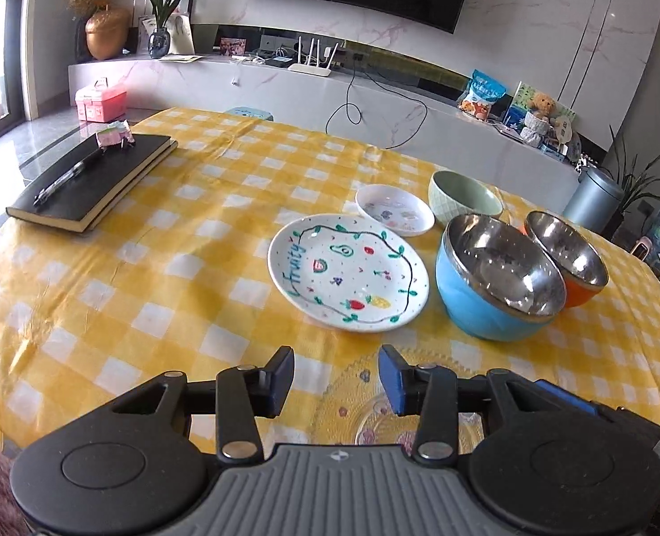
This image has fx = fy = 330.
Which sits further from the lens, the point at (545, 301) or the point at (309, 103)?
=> the point at (309, 103)
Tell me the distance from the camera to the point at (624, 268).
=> approx. 18.4 inches
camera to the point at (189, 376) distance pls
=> approx. 7.8 inches
